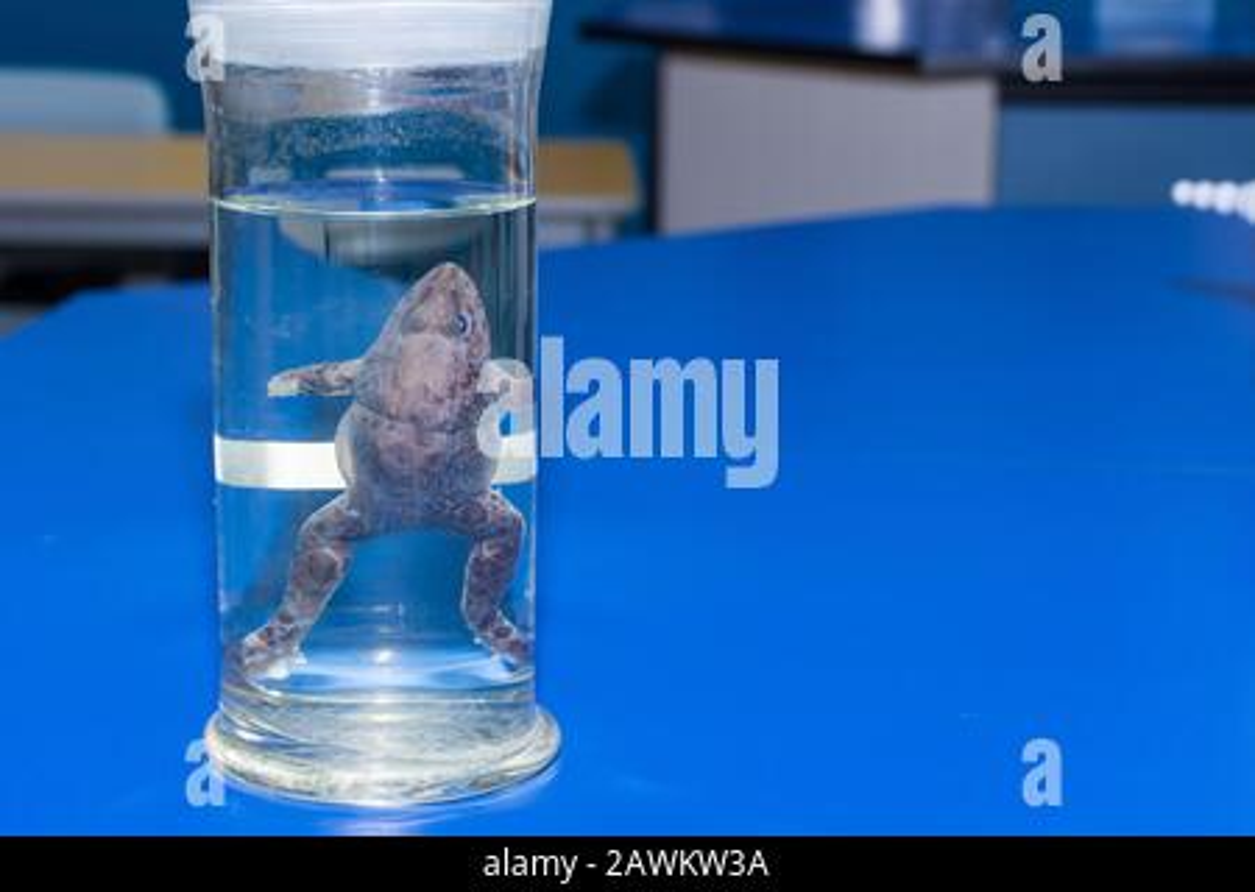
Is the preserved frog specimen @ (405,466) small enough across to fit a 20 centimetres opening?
Yes.
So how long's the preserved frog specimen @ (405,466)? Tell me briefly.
10.0 centimetres or so.
